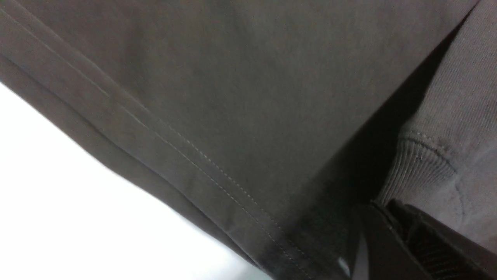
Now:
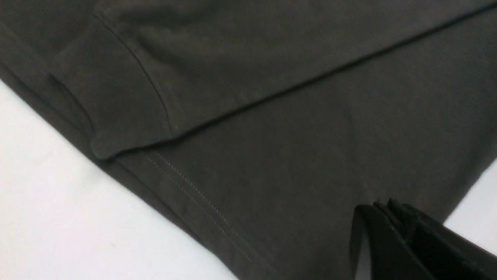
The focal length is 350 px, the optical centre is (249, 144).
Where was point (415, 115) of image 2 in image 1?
out of view
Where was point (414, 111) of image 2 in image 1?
out of view
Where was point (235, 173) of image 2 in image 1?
[297, 169]
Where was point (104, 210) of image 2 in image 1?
[112, 221]
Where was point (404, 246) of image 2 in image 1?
on the gripper
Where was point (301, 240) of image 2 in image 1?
hidden
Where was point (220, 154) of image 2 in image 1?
[277, 143]
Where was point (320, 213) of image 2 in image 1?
hidden
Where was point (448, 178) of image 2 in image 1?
out of view
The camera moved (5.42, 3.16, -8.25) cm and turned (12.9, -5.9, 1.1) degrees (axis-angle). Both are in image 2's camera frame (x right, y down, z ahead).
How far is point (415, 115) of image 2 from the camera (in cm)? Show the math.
Match in image 1: out of view, so can't triangulate
Depth by eye ≈ 25.2 cm
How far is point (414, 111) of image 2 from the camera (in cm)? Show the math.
Match in image 1: out of view, so can't triangulate
Depth by eye ≈ 25.2 cm
